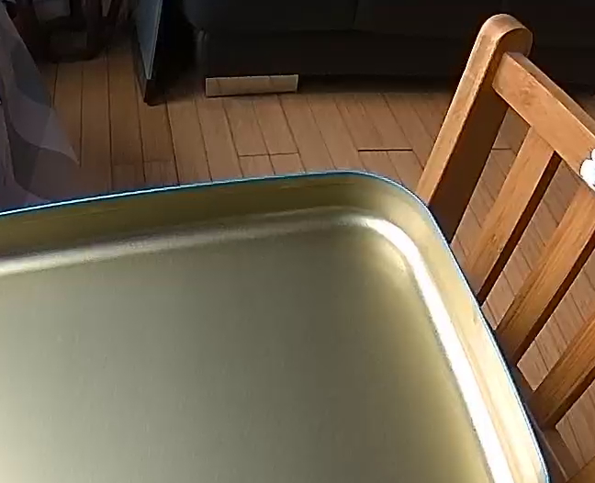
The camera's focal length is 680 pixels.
Q: Roughly how far is the point at <96, 464> from the tin tray at <155, 422> in the actual scene?
a. 6.4 centimetres b. 3.0 centimetres
A: b
Q: Roughly how far is the point at <207, 145> from the point at <5, 432> in the actual scene?
a. 81.4 centimetres b. 146.2 centimetres
A: a
Q: Roughly how far is the point at <200, 366> from the point at <473, 112> in the actual scene?
a. 11.6 centimetres b. 23.4 centimetres
A: b
Q: Roughly how far is the point at <305, 297> from the point at <237, 329> in the actual scene?
a. 3.7 centimetres b. 2.0 centimetres
A: a
Q: Pick the nearer of the tin tray at <155, 422> and the point at <473, 112>.
a. the point at <473, 112> b. the tin tray at <155, 422>
A: b
